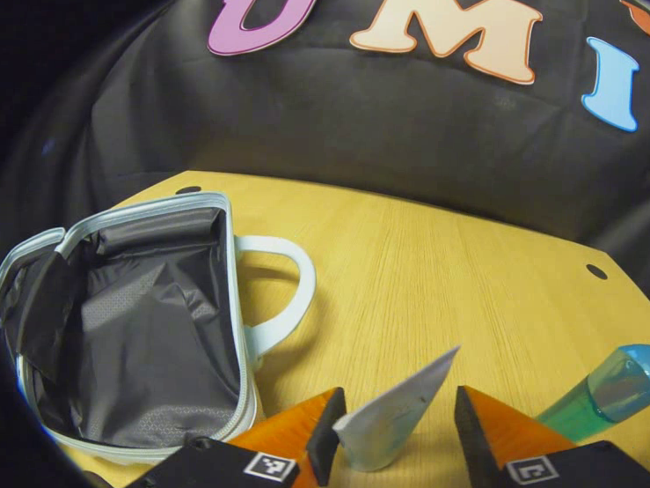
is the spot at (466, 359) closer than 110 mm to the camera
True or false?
false
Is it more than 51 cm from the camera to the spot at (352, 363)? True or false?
false
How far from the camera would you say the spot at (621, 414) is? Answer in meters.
Looks like 0.045 m.
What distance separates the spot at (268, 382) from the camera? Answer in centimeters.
That's 20.4 cm.
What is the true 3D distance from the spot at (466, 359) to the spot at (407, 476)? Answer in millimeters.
They're about 144 mm apart.
